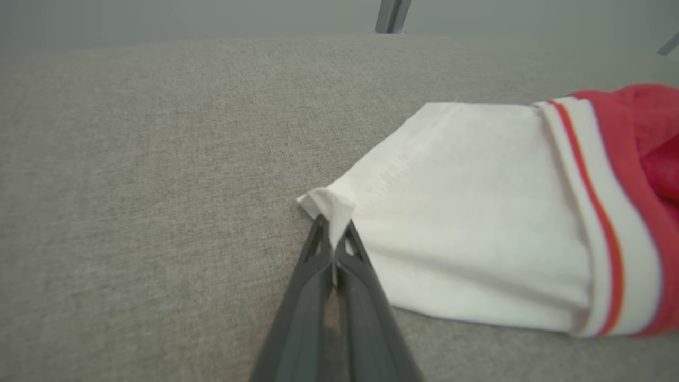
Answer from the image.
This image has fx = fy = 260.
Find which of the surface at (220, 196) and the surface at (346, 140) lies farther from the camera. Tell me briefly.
The surface at (346, 140) lies farther out.

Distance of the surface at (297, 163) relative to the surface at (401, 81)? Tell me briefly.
Approximately 4.3 inches.

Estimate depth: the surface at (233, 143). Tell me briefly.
Around 5.0 inches.

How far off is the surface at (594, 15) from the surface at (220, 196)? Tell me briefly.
Straight line: 38.8 inches.

